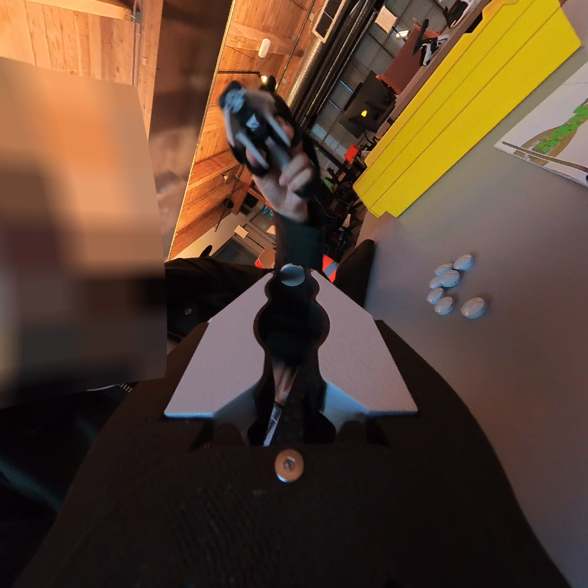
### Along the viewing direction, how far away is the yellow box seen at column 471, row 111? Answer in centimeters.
33.4 centimeters

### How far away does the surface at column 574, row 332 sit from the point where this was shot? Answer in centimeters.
11.9 centimeters

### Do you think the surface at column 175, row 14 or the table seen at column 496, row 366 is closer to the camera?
the table seen at column 496, row 366

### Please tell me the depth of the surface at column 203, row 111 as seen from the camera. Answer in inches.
125.9 inches

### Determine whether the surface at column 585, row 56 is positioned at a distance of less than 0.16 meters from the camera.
no

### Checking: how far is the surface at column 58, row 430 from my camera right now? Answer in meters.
0.266 meters

